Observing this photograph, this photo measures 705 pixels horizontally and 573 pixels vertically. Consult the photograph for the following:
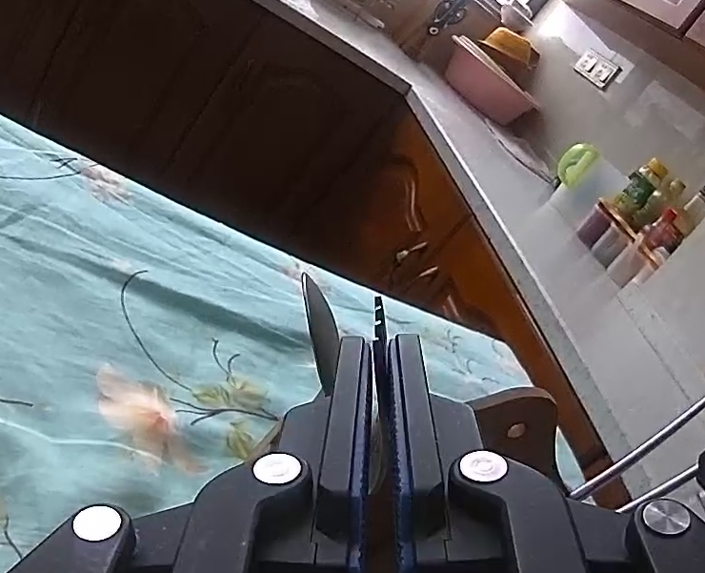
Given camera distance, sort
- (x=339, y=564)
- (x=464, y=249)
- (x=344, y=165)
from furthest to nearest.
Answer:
1. (x=344, y=165)
2. (x=464, y=249)
3. (x=339, y=564)

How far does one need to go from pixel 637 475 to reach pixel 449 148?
75.0cm

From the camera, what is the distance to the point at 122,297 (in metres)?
0.357

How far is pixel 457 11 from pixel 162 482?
1786mm

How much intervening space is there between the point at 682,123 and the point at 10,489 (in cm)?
171.0

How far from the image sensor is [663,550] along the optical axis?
0.066 metres

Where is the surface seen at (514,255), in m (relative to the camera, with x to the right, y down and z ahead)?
(0.256, -0.045, 0.921)

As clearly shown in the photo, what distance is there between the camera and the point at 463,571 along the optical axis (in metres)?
0.075

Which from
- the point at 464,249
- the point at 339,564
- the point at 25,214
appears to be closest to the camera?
the point at 339,564

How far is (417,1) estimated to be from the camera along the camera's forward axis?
1678 mm

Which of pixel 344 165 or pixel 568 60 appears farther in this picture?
pixel 568 60

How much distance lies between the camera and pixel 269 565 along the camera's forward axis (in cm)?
7.5

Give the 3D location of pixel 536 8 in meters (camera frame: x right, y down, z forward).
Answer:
(0.704, -1.046, 2.021)

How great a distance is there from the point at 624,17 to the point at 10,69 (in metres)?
1.659

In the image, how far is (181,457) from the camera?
0.301 meters

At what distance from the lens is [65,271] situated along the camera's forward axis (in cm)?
33.9

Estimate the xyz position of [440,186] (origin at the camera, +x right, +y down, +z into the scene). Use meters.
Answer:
(0.171, -0.192, 1.138)

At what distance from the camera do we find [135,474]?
27.4 cm

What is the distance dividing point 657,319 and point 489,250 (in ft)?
1.273

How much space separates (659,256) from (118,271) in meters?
1.143

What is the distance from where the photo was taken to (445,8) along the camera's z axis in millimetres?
1706

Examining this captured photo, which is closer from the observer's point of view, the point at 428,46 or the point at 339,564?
the point at 339,564

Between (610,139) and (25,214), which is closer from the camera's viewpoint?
(25,214)
